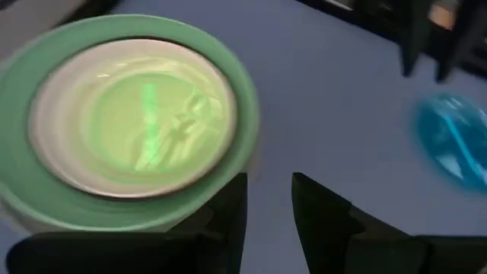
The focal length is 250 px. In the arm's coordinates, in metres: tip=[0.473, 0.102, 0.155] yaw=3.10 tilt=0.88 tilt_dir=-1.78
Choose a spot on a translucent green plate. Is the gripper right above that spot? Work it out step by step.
Translucent green plate: pixel (137, 114)
Going straight down, the gripper lands at: (227, 234)
Error right in the picture: about -0.102 m
Error up in the picture: about 0.113 m
Picture right, in the arm's axes = (cos(yaw), sin(yaw)) = (cos(3.10), sin(3.10)) = (-0.999, 0.042)
Picture up, in the arm's axes = (-sin(yaw), cos(yaw)) = (-0.042, -0.999)
Move = error right * picture right + error up * picture up = -0.102 * (-0.999, 0.042) + 0.113 * (-0.042, -0.999) = (0.097, -0.117) m
Target = tip + move = (0.473, 0.102) + (0.097, -0.117) = (0.570, -0.015) m
Distance to move = sqrt(0.097^2 + (-0.117)^2) = 0.152 m
Lined up (within 0.02 m)? 0.152 >= 0.02, so no
